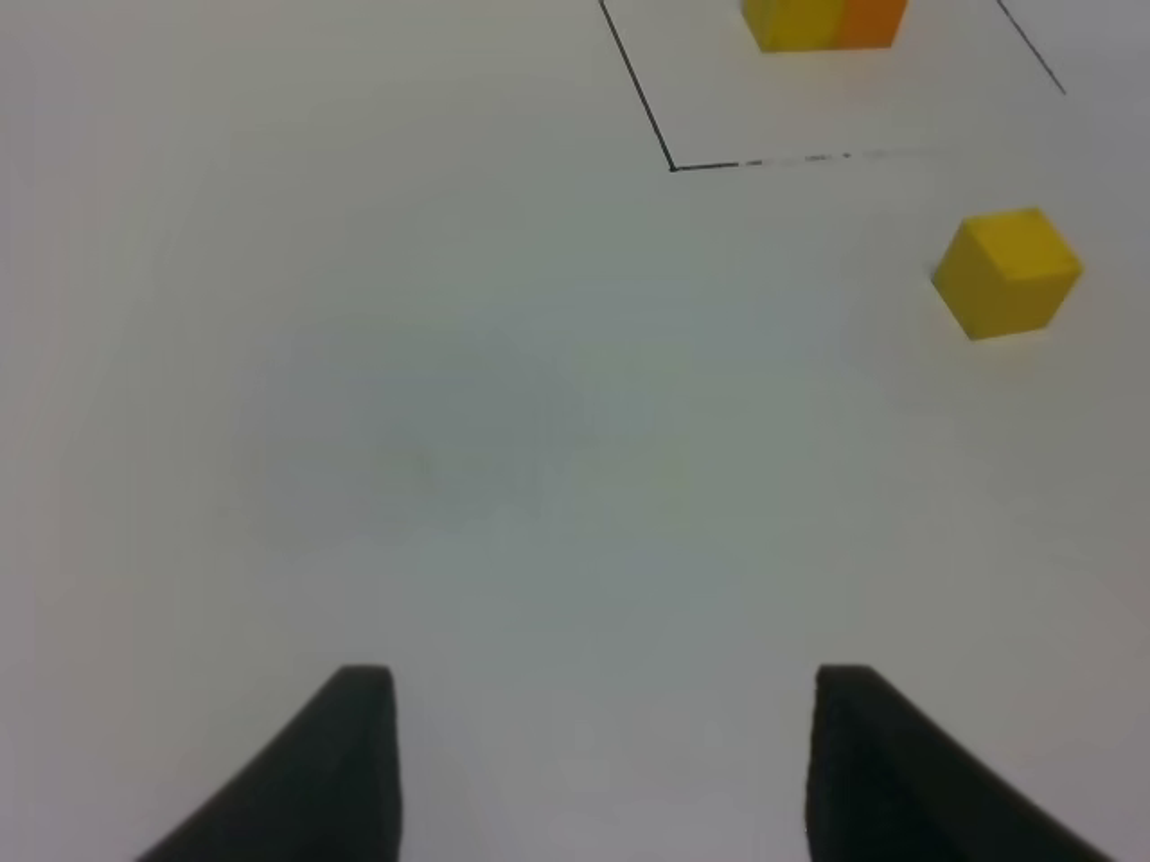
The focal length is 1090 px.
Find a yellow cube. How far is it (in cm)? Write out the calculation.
Pixel: (1008, 270)
Edge pixels: (970, 219), (1042, 326)
Span in pixels = √((1042 - 970)² + (326 - 219)²) = 129 px
Real span ≈ 5.7 cm
Distance = focal length · real span / span in pixels = 1090 · 5.7 / 129 = 48.2 cm
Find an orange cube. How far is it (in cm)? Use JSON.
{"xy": [865, 31], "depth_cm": 60.2}
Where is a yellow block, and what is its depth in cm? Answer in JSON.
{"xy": [784, 26], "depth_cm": 59.5}
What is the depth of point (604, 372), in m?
0.460
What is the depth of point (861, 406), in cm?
45.6
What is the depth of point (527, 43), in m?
0.596
